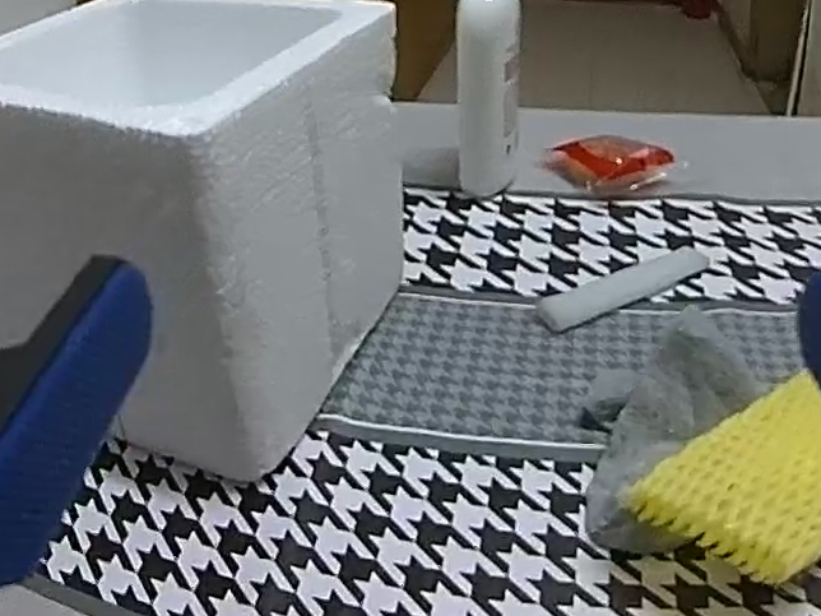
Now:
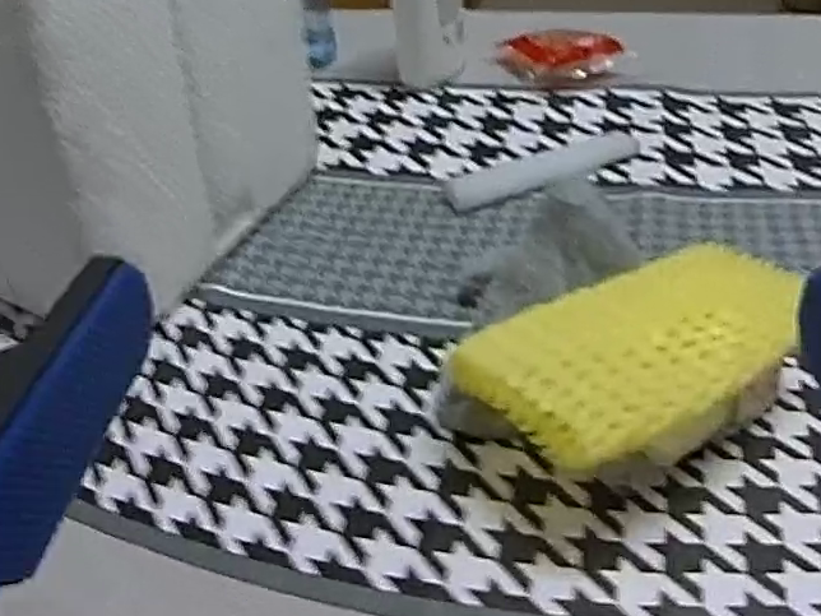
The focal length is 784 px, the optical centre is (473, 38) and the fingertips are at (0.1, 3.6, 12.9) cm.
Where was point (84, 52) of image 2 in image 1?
[245, 213]
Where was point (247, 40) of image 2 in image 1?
[360, 171]
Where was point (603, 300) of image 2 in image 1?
[751, 429]
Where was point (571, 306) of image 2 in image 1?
[725, 437]
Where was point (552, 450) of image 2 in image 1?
[752, 564]
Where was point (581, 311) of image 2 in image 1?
[737, 442]
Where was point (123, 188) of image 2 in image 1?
[269, 339]
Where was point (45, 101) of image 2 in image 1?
[208, 266]
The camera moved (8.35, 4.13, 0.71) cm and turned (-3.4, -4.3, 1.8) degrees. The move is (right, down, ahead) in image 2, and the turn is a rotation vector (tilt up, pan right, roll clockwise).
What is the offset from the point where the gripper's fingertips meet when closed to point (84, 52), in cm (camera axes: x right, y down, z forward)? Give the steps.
Match in image 1: (245, 213)
Lens distortion: too large to triangulate
Depth by eye ~ 25.8 cm
Right of the camera ~ -14.0 cm
Down from the camera ~ 0.5 cm
Offset = (right, down, depth) - fingertips = (-14.0, 0.5, 25.8) - (0.1, 3.6, 12.9) = (-14.1, -3.1, 12.9) cm
Between the fingers? no
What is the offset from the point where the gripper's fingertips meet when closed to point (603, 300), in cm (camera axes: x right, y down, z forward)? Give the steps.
Match in image 1: (751, 429)
Lens distortion: too large to triangulate
Depth by eye ~ 24.1 cm
Right of the camera ~ 4.2 cm
Down from the camera ~ 8.5 cm
Offset = (right, down, depth) - fingertips = (4.2, 8.5, 24.1) - (0.1, 3.6, 12.9) = (4.1, 4.9, 11.2) cm
Between the fingers? no
